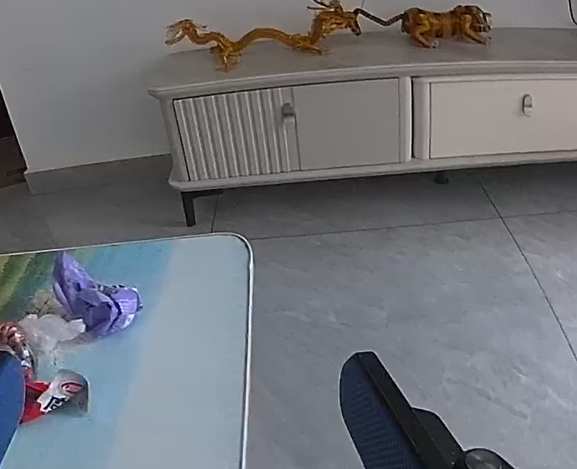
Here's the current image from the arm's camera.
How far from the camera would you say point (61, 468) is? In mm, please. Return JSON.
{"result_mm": 315}
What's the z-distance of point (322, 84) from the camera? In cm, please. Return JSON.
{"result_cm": 117.2}
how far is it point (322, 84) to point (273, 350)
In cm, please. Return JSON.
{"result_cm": 61.2}
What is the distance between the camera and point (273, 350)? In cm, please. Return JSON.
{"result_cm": 100.6}
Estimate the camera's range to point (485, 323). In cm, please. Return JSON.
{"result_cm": 101.5}
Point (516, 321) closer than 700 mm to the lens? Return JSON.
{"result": false}
